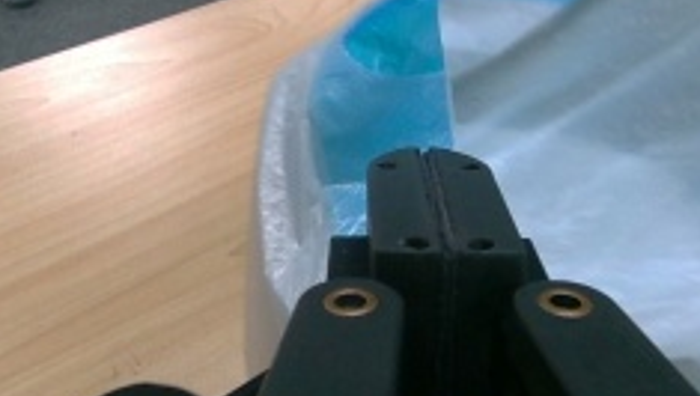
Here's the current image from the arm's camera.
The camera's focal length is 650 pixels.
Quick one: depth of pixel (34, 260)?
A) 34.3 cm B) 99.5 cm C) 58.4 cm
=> A)
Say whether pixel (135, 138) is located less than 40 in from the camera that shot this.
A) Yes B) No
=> A)
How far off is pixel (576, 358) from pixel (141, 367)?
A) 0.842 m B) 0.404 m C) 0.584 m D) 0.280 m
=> D)
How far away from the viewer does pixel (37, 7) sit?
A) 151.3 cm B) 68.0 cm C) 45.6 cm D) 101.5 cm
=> A)
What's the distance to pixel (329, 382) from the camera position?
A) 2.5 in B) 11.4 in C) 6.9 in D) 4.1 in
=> A)
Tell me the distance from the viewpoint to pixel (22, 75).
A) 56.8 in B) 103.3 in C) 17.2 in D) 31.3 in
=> C)
